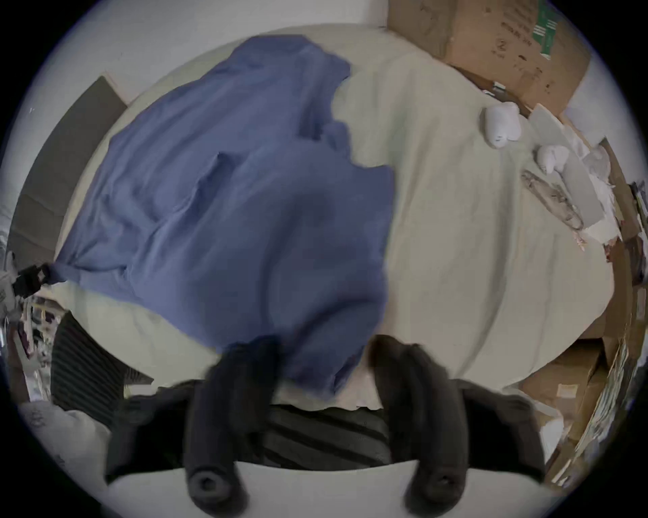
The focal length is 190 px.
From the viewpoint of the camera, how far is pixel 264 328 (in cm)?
12.3

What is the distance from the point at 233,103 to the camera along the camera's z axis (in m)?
0.167

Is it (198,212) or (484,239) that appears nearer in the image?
(484,239)

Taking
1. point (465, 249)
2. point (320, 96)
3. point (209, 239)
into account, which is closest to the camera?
point (465, 249)

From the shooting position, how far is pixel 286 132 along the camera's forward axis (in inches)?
5.94

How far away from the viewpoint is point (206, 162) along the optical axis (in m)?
0.152

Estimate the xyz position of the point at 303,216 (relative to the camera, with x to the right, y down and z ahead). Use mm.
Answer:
(-14, -30, 131)

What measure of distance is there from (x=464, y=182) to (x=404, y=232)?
0.084 meters

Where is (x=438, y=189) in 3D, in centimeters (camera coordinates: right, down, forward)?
(8.8, -5.4, 12.5)

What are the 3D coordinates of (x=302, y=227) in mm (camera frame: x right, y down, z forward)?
(-15, -22, 130)

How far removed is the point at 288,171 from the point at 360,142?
2.53 inches

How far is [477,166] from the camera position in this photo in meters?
0.132

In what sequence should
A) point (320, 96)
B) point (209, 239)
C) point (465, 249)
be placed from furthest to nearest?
point (320, 96), point (209, 239), point (465, 249)

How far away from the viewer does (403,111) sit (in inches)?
5.88

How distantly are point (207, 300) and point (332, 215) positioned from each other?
0.112 meters

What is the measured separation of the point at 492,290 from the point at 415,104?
8.15 inches

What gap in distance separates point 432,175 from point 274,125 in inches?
6.02

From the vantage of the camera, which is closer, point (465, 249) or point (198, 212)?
point (465, 249)

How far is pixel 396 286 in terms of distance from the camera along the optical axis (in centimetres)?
11.3

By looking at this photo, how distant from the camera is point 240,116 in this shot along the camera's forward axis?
164 mm

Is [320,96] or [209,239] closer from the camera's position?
[209,239]

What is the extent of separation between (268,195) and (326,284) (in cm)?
7.9

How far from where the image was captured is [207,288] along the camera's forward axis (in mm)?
127
